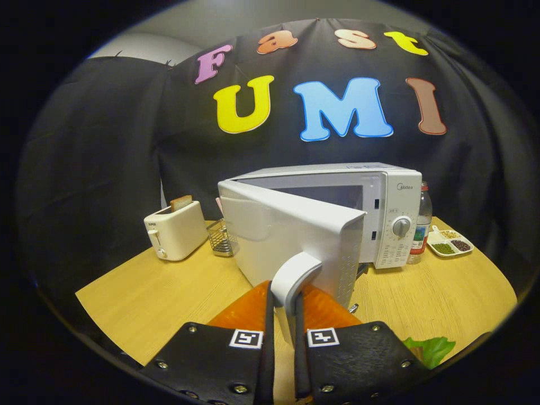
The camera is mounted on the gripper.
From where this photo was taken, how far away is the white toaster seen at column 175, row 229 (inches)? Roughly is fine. Depth: 19 in.
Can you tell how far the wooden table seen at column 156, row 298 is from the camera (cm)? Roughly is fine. It's 32 cm away.
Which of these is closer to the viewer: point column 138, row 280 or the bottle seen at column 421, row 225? That would be the bottle seen at column 421, row 225.
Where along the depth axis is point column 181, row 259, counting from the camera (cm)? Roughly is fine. I'd say 50 cm.
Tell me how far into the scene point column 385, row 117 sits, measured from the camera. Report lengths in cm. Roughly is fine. About 50 cm.
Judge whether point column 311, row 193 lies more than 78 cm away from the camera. no
